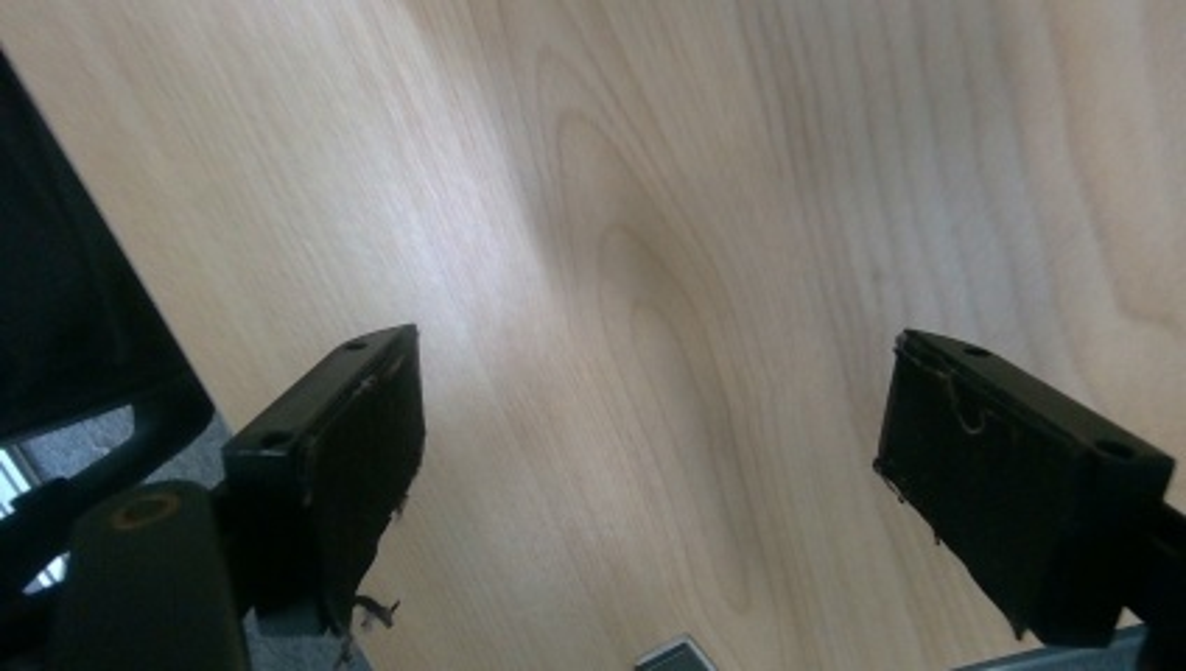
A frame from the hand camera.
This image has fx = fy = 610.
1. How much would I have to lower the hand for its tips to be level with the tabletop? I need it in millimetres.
51 millimeters
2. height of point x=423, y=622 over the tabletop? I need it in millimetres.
0 millimeters
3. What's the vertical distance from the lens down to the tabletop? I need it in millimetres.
157 millimeters
